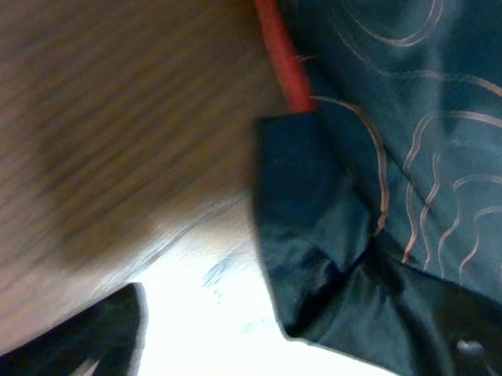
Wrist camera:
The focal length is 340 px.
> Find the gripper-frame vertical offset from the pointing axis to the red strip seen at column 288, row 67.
The up/down move of the end effector in its own frame that lines it up with the red strip seen at column 288, row 67 is 6.0 cm up.
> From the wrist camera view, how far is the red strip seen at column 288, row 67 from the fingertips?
The gap between the jaw tips and the red strip seen at column 288, row 67 is about 8.2 cm.
